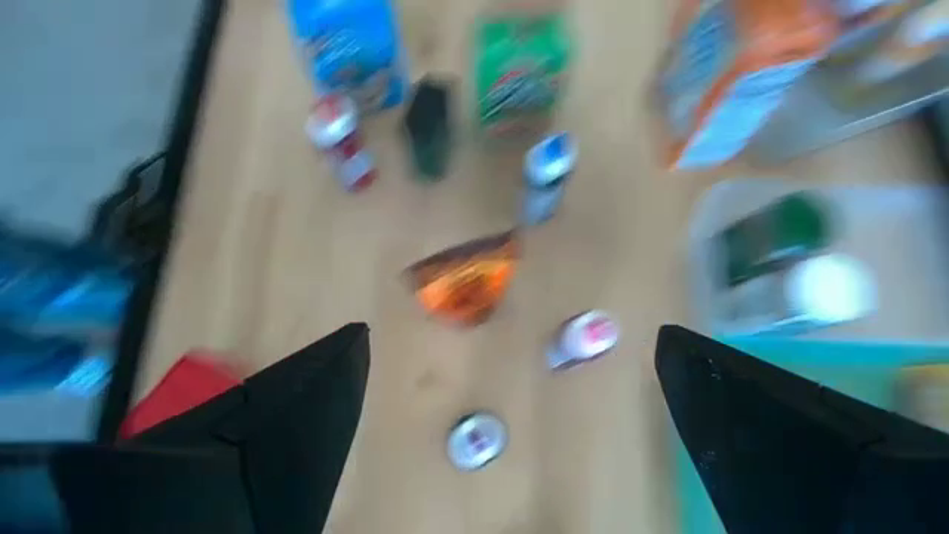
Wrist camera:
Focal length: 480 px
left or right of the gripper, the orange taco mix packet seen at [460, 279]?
Should be left.
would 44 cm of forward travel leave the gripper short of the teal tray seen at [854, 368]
nope
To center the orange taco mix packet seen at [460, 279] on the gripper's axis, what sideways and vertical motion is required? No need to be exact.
To line the gripper up with the orange taco mix packet seen at [460, 279] in its own frame, it should move 2 cm to the left and 8 cm down.
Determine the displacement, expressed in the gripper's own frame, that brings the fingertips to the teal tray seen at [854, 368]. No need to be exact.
Using the gripper's own axes, the move from the fingertips to the teal tray seen at [854, 368] is 31 cm to the right, 17 cm down and 25 cm forward.
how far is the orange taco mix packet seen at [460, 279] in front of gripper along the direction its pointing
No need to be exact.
About 22 cm.
